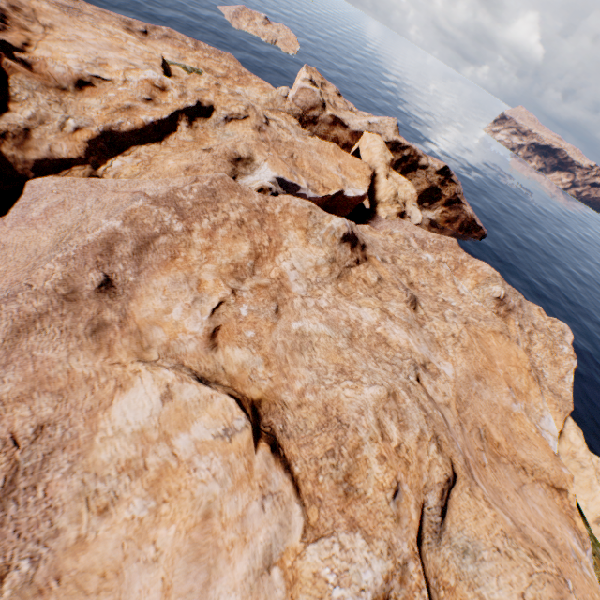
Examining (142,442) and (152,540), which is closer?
(152,540)

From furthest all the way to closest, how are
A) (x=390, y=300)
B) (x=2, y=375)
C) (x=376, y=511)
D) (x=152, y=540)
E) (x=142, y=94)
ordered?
(x=142, y=94)
(x=390, y=300)
(x=376, y=511)
(x=2, y=375)
(x=152, y=540)

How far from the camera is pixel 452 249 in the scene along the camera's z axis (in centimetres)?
4281

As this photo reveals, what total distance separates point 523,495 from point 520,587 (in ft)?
19.3

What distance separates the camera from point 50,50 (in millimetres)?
28266

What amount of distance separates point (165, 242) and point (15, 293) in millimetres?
7728

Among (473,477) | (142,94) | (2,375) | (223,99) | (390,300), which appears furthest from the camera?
(223,99)

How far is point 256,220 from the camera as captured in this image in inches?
967

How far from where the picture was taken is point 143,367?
47.1 ft

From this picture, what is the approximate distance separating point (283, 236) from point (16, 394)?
19199 millimetres

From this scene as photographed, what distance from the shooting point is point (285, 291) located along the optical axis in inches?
882

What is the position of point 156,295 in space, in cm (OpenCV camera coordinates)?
(-830, -24, 1730)

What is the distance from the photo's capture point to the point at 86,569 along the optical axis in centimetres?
955

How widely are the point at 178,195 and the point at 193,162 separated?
786 centimetres

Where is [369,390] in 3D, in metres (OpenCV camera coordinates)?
(3.99, 5.16, 17.12)

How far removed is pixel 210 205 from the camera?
22703 mm

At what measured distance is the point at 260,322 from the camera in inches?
779

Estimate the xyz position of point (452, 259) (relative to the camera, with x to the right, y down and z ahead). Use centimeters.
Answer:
(2157, -577, 4247)

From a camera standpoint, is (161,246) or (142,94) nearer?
(161,246)

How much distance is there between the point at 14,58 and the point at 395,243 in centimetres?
3906

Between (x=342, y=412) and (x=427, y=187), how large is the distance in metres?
60.3

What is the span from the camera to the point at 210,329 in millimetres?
17750

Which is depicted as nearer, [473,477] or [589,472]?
[473,477]
